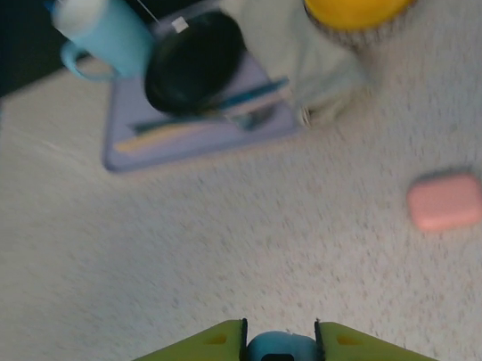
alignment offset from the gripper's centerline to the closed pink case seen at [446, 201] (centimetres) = 13.7 right; 4.7 down
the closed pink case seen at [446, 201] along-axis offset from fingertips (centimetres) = 19.2
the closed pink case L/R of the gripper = right
